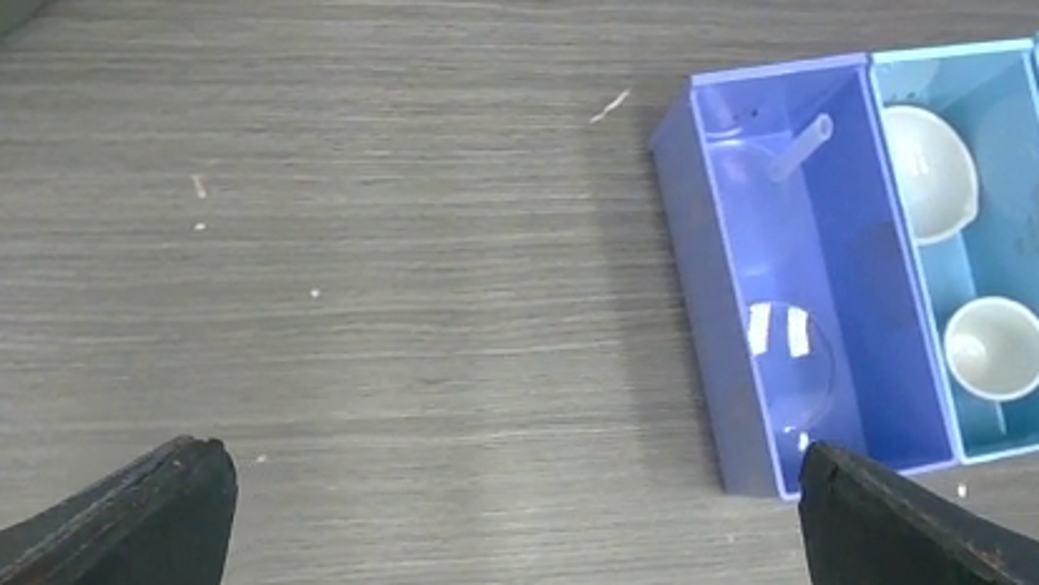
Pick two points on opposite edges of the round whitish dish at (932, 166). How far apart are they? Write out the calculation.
True span ≈ 5.9 cm
Opposite edges: (919, 110), (950, 234)
Apparent span = √((950 − 919)² + (234 − 110)²) = 128 px
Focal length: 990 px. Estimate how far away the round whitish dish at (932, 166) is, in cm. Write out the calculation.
Depth = focal length × true span ÷ apparent span = 990 × 5.9 ÷ 128 = 45.6 cm
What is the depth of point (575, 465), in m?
0.427
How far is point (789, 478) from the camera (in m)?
0.429
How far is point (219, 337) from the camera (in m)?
0.412
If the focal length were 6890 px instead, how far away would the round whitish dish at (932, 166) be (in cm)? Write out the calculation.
Depth = focal length × true span ÷ apparent span = 6890 × 5.9 ÷ 128 = 317.6 cm
